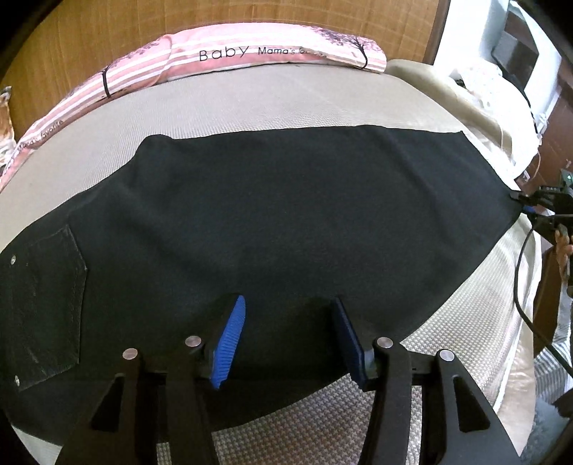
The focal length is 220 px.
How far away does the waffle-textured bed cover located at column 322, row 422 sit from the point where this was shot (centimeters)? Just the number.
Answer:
9.1
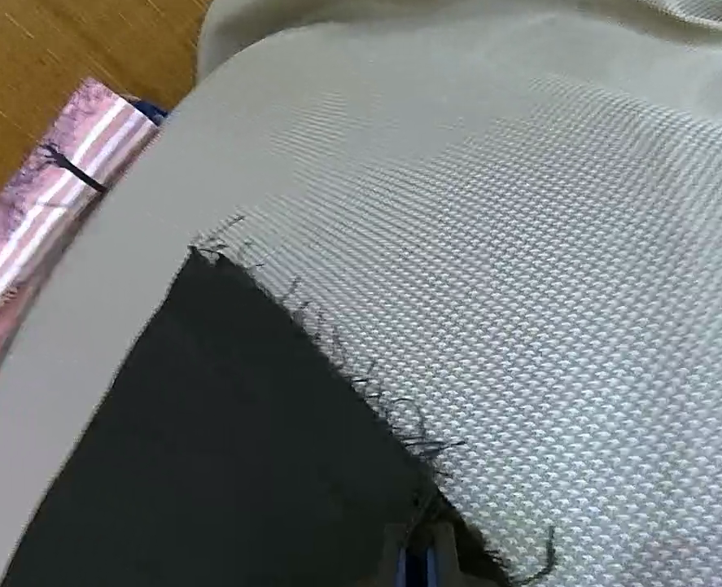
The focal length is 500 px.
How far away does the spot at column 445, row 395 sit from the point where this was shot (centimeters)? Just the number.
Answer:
12.5
